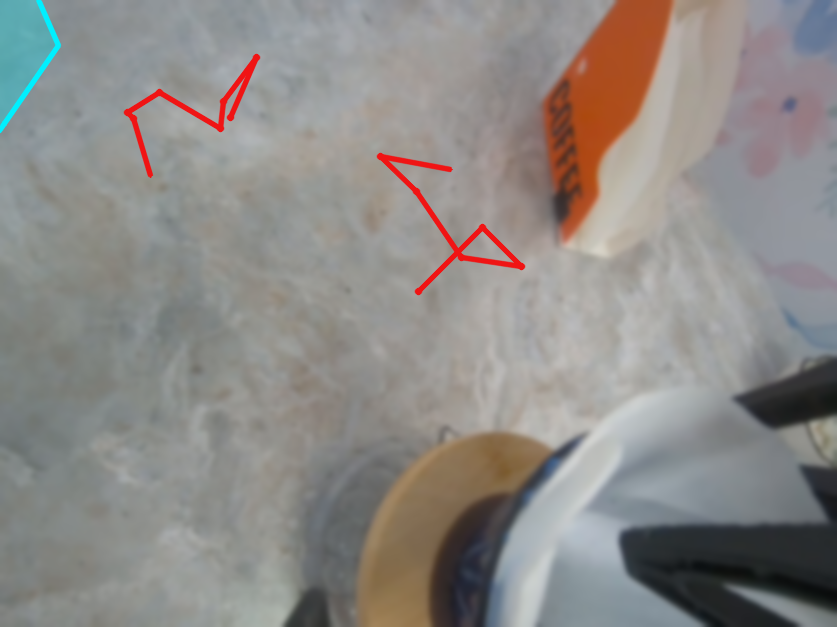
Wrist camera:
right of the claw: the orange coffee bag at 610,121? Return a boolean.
True
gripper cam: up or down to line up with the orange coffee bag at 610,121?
Up
